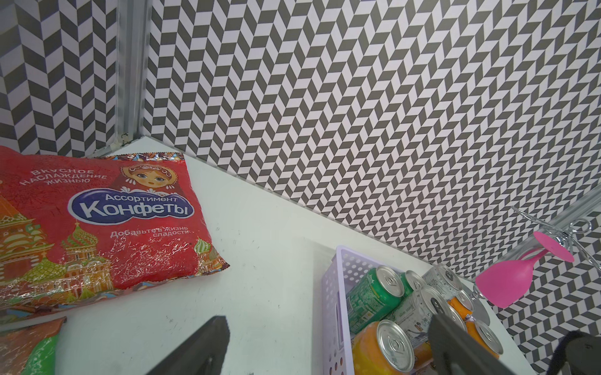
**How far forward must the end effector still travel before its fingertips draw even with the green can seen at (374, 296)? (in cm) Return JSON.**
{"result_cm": 16.4}

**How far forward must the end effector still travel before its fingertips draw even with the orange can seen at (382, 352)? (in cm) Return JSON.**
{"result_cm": 8.0}

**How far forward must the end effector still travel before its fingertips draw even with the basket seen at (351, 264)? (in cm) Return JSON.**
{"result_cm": 25.6}

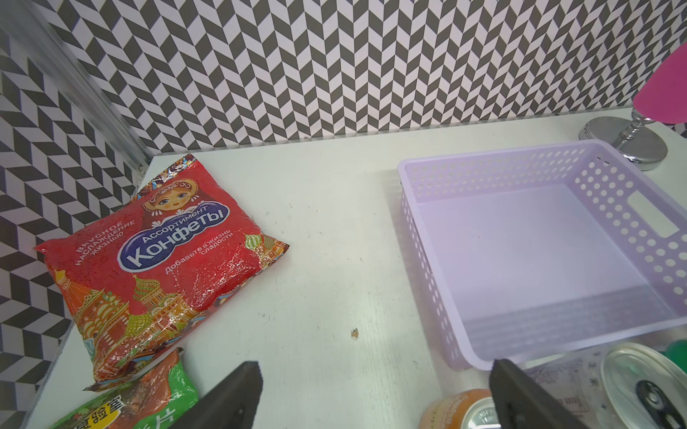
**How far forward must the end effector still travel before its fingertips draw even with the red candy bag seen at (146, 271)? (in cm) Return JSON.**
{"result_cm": 17.7}

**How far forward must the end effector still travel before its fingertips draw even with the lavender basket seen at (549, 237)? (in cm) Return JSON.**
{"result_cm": 26.8}

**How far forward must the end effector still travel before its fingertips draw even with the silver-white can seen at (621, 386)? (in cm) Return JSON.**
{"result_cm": 2.5}

